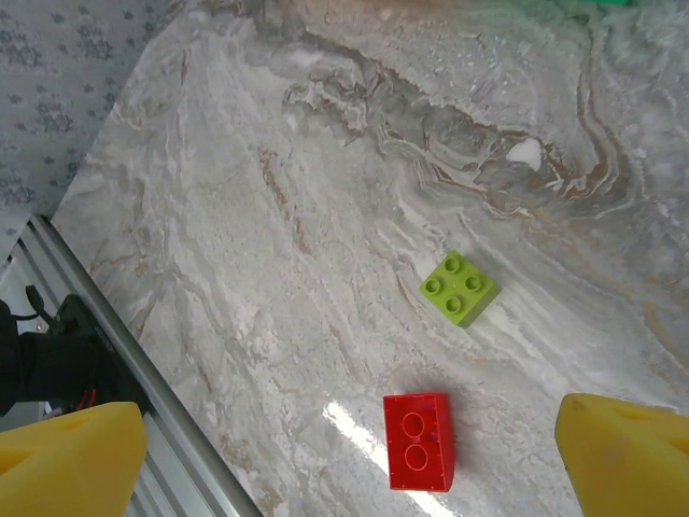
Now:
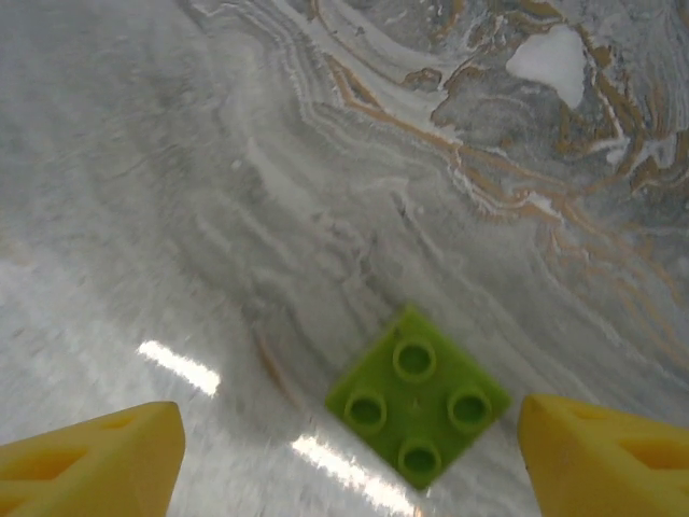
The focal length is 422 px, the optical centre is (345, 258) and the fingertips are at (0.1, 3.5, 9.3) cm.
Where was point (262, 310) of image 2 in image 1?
[401, 266]
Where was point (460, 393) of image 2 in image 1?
[468, 276]
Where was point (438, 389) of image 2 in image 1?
[461, 277]
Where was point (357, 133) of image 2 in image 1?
[443, 191]
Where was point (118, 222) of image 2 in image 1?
[347, 234]
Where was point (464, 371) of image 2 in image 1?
[471, 270]
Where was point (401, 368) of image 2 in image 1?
[445, 268]
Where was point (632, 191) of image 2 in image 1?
[566, 201]
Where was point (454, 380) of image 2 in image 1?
[467, 273]
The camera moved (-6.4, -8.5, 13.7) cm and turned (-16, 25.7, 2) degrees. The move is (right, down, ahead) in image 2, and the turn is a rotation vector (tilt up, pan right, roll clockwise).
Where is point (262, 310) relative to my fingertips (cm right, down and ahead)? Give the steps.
Same point in image 1: (401, 266)
Lens distortion: small
Without the rotation = (401, 266) rotated by (16, -25.7, -2) degrees = (202, 143)
Shift in y = 143 - 310 = -167 px
Pixels from centre = 143 - 258 = -115 px
Depth = (focal length * move down - pixels from centre * move ahead) / shift = (422 * (-8.5) - (-115) * 13.7) / (-167) = (-3587 - (-1575.5)) / (-167) = -2011.5 / (-167) = 12.0 cm
Right of the camera = (x - centre x) * depth / focal length = (262 - 345) * 12.0 / 422 = -2.4 cm
Down from the camera = (y - centre y) * depth / focal length = (310 - 258) * 12.0 / 422 = 1.5 cm
Offset = (right, down, depth) - fingertips = (-2.4, 1.5, 12.0) - (0.1, 3.5, 9.3) = (-2.5, -2.0, 2.7) cm
Would the fingertips close on that exact spot? no
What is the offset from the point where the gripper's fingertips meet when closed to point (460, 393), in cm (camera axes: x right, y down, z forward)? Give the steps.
Same point in image 1: (468, 276)
Lens distortion: small
Without the rotation = (468, 276) rotated by (16, -25.7, -2) degrees = (273, 154)
Shift in y = 154 - 393 = -239 px
Pixels from centre = 154 - 258 = -104 px
Depth = (focal length * move down - pixels from centre * move ahead) / shift = (422 * (-8.5) - (-104) * 13.7) / (-239) = (-3587 - (-1424.8)) / (-239) = -2162.2 / (-239) = 9.0 cm
Right of the camera = (x - centre x) * depth / focal length = (460 - 345) * 9.0 / 422 = 2.5 cm
Down from the camera = (y - centre y) * depth / focal length = (393 - 258) * 9.0 / 422 = 2.9 cm
Offset = (right, down, depth) - fingertips = (2.5, 2.9, 9.0) - (0.1, 3.5, 9.3) = (2.4, -0.6, -0.3) cm
Would the fingertips close on that exact spot? maybe
